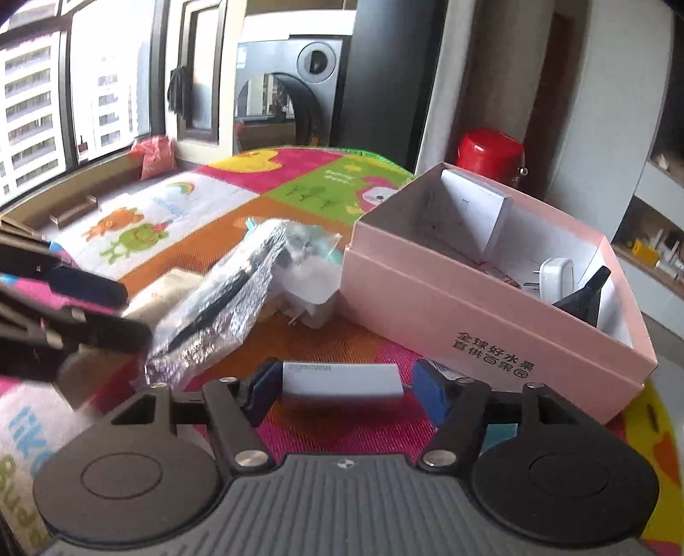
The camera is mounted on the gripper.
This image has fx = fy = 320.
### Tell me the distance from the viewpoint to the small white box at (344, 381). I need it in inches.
5.2 inches

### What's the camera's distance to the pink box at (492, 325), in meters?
0.154 meters

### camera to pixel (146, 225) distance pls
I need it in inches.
10.3 inches

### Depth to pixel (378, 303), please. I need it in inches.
7.4 inches

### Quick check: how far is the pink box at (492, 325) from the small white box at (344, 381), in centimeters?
8.2 centimeters

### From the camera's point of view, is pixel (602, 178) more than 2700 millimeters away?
No

